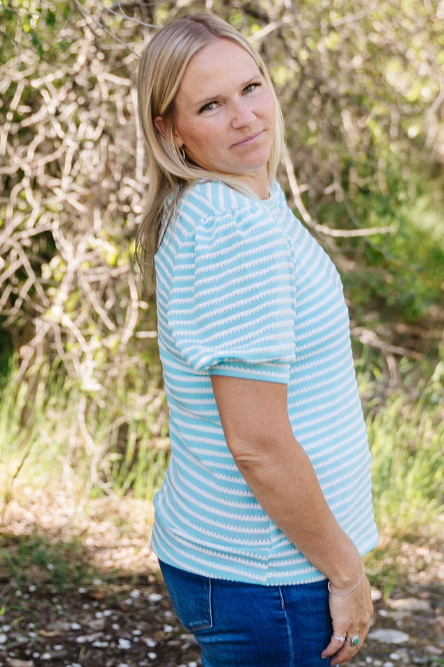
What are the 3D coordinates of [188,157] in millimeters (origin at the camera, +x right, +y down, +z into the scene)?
(-60, -316, 1781)

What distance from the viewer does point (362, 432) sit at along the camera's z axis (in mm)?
1772

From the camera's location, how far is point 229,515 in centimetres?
163

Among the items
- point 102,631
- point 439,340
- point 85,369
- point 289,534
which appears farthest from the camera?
point 439,340

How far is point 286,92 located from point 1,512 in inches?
90.7

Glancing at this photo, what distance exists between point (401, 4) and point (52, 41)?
2181 millimetres

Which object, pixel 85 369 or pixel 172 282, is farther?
pixel 85 369

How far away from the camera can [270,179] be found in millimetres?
1822

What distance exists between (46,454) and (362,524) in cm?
255

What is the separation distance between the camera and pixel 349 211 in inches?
169

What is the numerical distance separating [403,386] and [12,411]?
2.32 metres

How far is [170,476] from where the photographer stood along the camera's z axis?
1806mm

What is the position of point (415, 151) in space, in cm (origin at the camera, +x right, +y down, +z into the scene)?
(149, -139, 754)

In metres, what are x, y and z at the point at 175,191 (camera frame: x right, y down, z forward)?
(-0.08, -0.25, 1.72)

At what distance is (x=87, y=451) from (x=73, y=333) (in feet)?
1.68

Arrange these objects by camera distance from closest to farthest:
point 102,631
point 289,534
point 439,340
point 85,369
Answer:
point 289,534 → point 102,631 → point 85,369 → point 439,340

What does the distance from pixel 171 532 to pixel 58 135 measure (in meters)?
3.01

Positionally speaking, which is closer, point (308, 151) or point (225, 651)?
point (225, 651)

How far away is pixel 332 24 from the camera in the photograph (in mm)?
4563

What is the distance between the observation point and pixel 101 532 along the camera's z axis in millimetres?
3919

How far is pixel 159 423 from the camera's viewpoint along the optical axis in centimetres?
440

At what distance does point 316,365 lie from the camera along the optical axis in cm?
164

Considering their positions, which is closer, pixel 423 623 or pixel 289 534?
pixel 289 534
